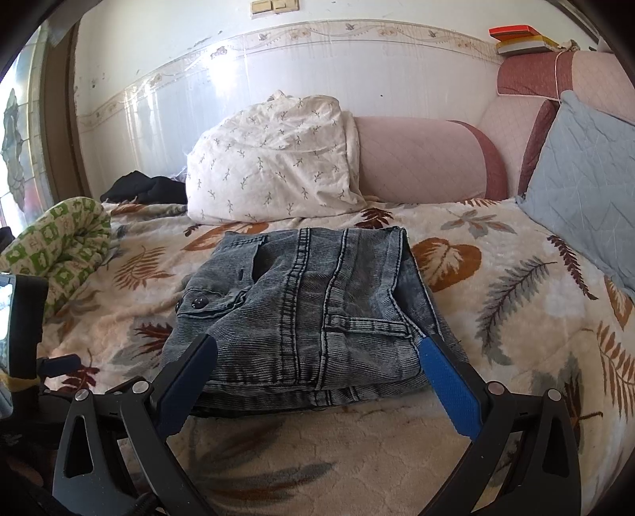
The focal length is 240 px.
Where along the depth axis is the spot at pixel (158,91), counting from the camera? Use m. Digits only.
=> 0.62
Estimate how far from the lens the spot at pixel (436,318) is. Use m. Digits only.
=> 0.17
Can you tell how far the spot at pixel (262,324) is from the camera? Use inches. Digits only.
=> 6
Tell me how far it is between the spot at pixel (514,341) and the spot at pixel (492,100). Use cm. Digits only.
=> 91
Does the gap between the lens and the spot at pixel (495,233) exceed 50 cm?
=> Nope.
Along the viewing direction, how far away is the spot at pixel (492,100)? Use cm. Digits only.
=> 56
